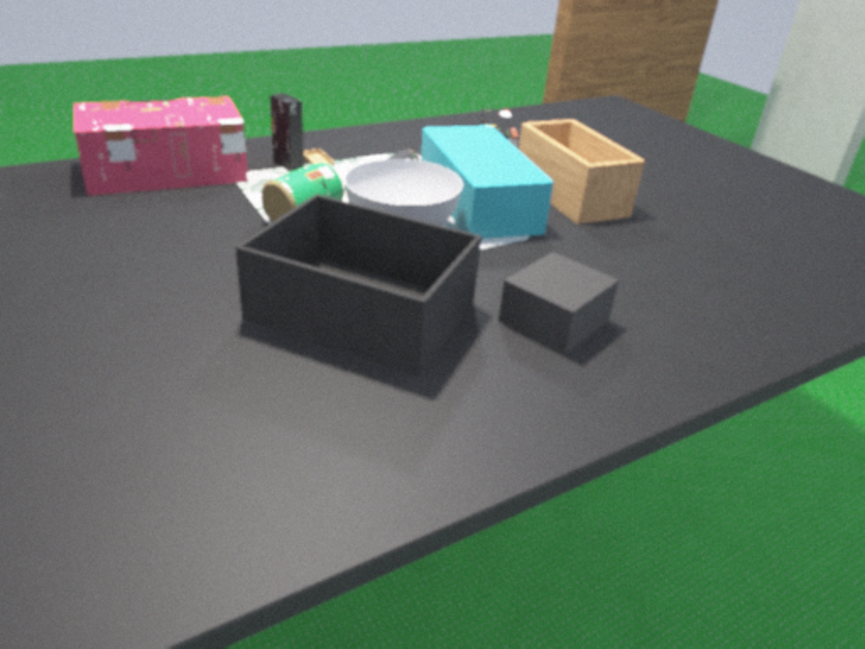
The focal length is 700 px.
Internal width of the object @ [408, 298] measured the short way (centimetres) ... 16.3
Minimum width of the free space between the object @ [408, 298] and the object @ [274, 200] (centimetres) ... 7.4
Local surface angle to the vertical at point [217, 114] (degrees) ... 90
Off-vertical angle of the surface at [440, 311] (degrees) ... 0
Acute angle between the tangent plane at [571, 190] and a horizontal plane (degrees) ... 90
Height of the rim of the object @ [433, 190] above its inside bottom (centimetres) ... 8.1
